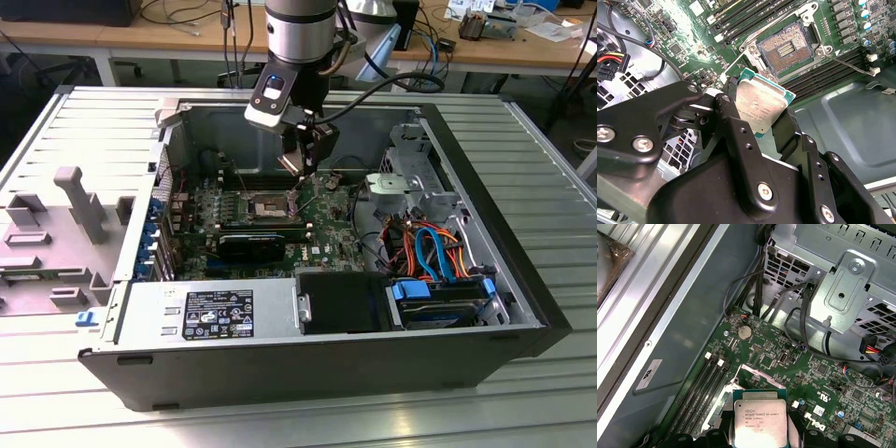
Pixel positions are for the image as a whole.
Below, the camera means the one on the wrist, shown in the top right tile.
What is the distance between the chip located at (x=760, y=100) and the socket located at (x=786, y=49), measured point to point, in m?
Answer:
About 0.115 m.
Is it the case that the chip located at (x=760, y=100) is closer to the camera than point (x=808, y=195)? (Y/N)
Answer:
N.
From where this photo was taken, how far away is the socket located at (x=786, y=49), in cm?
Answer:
I'd say 23.2 cm.
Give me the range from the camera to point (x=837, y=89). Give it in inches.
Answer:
Point (x=837, y=89) sits about 10.5 in away.
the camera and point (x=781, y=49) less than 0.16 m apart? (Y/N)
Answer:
N.
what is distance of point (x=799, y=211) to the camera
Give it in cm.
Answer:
7.2 cm.
